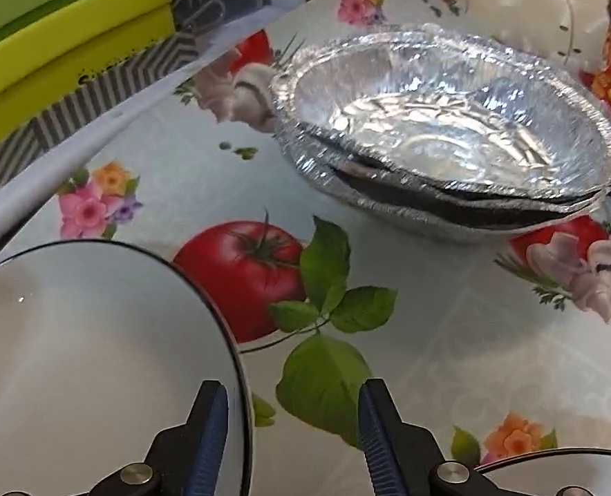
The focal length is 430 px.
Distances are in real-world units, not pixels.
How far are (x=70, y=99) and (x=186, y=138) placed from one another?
13.2 centimetres

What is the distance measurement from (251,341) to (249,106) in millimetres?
168

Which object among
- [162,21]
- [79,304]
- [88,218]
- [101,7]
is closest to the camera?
[79,304]

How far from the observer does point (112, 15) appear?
285 mm

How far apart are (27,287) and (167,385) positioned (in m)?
0.084

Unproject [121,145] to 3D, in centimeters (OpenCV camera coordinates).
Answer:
(-11.1, -6.4, 23.8)

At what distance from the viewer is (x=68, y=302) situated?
0.168 meters

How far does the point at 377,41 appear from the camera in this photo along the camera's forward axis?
25.0 centimetres

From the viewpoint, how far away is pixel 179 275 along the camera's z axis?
0.150m

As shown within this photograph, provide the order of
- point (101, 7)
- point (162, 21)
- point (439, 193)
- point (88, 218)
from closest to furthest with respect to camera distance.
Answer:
point (439, 193) → point (88, 218) → point (101, 7) → point (162, 21)

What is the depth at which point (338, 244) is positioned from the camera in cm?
19.7

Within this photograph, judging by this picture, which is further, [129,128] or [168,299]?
[129,128]

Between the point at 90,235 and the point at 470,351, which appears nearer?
the point at 470,351

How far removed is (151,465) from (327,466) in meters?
0.076

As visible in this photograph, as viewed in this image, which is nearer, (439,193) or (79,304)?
(439,193)

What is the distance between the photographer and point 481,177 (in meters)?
0.217

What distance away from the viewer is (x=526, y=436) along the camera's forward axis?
13.0cm

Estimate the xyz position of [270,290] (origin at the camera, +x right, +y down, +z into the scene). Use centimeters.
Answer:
(-1.5, 1.8, 18.2)

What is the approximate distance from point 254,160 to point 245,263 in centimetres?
7.8

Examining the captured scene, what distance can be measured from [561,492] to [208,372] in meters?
0.110

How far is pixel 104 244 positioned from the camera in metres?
0.163

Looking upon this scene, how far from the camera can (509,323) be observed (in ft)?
0.531

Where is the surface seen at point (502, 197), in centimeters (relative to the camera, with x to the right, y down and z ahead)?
(6.6, -1.8, 13.1)
